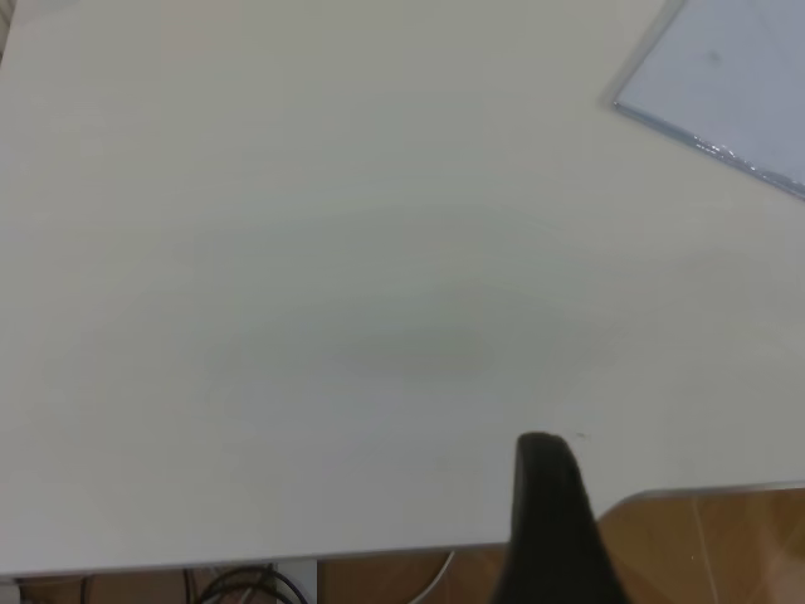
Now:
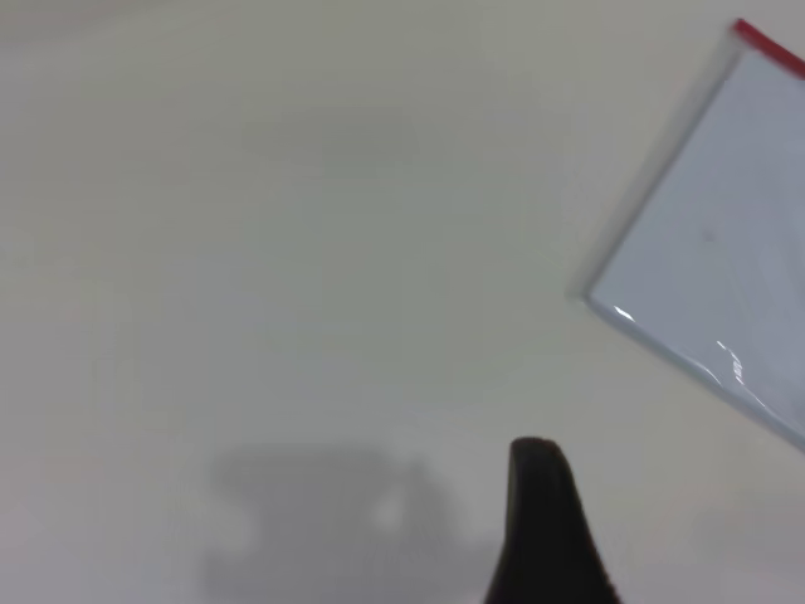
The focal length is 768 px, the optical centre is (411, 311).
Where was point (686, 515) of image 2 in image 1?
[700, 252]
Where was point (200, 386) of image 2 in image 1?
[287, 174]
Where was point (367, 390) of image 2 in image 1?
[422, 173]
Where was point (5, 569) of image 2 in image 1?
[132, 301]
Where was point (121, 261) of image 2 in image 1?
[224, 92]
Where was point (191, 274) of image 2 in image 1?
[278, 99]
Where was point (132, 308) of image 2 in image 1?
[233, 123]
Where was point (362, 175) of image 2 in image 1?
[411, 29]
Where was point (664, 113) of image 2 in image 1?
out of view
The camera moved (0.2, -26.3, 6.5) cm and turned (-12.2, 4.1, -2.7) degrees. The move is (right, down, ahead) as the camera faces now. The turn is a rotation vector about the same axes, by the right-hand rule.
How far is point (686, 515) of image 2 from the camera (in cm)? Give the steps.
In image 1: (700, 252)
Lens distortion: small
Corrected for the turn = (700, 252) rotated by (12.2, -4.1, 2.7) degrees = (655, 99)
Disparity in y = 99 - 515 = -416 px
Pixels from centre = 99 - 311 = -212 px
Depth = (focal length * move down - pixels from centre * move ahead) / disparity = (768 * (-26.3) - (-212) * 6.5) / (-416) = (-20198.4 - (-1378)) / (-416) = -18820.4 / (-416) = 45.2 cm
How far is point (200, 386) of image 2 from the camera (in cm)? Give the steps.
In image 1: (287, 174)
Lens distortion: small
Corrected for the turn = (287, 174) rotated by (12.2, -4.1, 2.7) degrees = (231, -15)
Disparity in y = -15 - 386 = -401 px
Pixels from centre = -15 - 311 = -326 px
Depth = (focal length * move down - pixels from centre * move ahead) / disparity = (768 * (-26.3) - (-326) * 6.5) / (-401) = (-20198.4 - (-2119)) / (-401) = -18079.4 / (-401) = 45.1 cm
